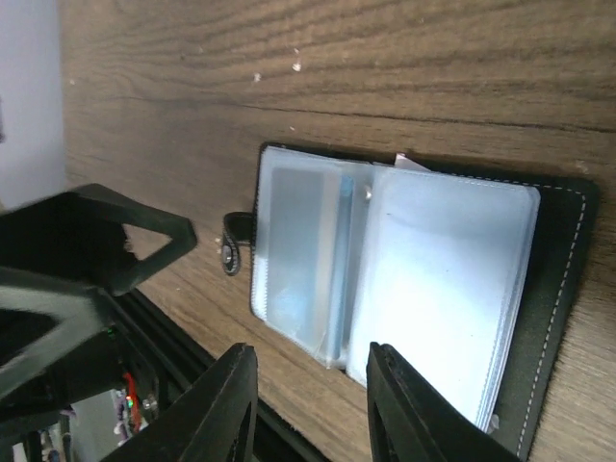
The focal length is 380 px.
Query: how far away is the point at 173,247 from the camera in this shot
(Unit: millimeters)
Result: 198 mm.
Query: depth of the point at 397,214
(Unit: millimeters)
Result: 144 mm.
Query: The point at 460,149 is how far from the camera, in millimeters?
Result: 135 mm.
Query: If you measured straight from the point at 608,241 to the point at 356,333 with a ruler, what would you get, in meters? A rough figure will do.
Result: 0.10 m.
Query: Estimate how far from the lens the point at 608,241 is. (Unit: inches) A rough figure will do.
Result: 4 in.
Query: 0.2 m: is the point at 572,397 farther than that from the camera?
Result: No.
